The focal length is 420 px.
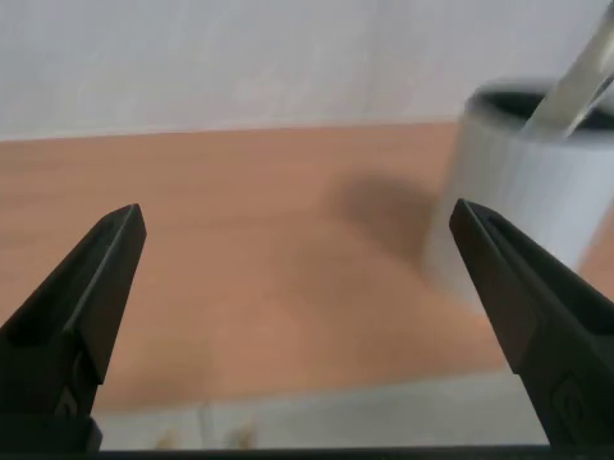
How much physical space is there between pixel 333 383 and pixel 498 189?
201 mm

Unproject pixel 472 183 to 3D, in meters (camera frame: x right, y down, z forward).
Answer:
(0.135, -0.039, 0.360)

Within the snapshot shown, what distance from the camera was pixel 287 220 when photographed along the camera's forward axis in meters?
0.52

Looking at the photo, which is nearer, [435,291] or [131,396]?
[131,396]

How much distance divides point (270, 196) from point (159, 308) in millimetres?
237

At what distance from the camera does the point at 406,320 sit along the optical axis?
390mm

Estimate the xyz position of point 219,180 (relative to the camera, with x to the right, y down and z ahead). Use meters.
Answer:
(-0.128, -0.071, 0.597)

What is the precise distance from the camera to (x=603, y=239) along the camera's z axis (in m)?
0.53

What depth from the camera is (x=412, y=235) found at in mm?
504

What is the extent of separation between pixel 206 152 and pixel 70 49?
0.27 m

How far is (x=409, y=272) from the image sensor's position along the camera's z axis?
0.45 meters

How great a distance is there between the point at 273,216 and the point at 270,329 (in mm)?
187

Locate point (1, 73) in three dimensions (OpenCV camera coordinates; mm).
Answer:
(-493, -254, 630)

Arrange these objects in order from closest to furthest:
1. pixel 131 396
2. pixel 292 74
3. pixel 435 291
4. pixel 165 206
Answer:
pixel 131 396 < pixel 435 291 < pixel 165 206 < pixel 292 74

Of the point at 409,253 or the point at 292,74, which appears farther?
the point at 292,74

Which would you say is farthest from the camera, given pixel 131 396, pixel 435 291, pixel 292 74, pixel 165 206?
pixel 292 74

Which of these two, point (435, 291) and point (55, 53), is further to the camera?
point (55, 53)

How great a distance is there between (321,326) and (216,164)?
0.36 metres

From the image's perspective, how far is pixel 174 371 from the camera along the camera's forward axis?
0.33 m

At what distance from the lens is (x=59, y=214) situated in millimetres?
501

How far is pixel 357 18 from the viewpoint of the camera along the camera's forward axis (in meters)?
0.71

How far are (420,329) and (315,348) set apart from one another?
9.8 cm

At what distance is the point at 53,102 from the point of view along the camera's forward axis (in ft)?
2.21
